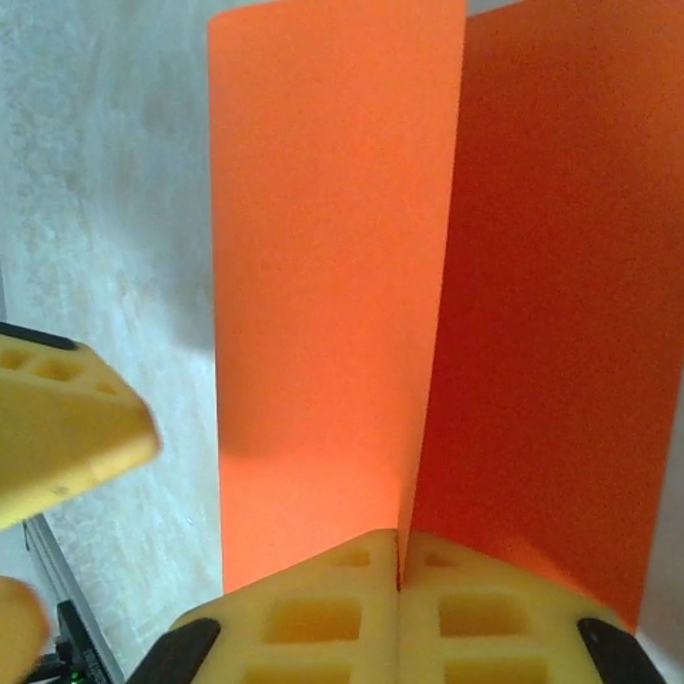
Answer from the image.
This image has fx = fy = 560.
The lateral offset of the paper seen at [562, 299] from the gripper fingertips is 2.6 centimetres to the right.
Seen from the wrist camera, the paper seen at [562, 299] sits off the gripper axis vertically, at 4.1 centimetres up.
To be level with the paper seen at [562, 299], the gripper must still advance 1.5 centimetres.
